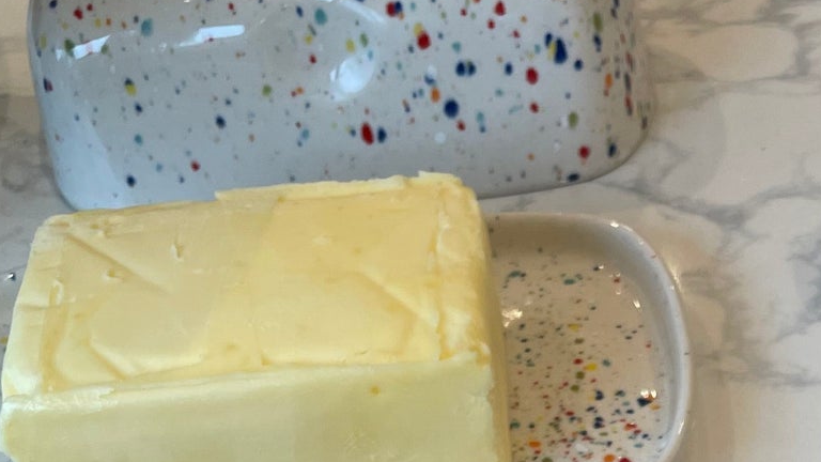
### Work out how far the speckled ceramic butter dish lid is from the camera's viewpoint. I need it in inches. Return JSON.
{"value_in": 22.5}

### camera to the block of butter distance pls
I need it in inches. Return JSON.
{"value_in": 19.1}

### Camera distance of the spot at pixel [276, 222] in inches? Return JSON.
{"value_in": 20.3}

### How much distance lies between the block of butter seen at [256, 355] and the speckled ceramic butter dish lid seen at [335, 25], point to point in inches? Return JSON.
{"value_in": 4.8}

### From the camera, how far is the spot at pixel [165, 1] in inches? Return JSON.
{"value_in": 22.3}

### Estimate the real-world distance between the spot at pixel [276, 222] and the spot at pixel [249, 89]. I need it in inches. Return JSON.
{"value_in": 2.9}

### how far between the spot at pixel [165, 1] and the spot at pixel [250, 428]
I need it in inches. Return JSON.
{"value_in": 5.4}

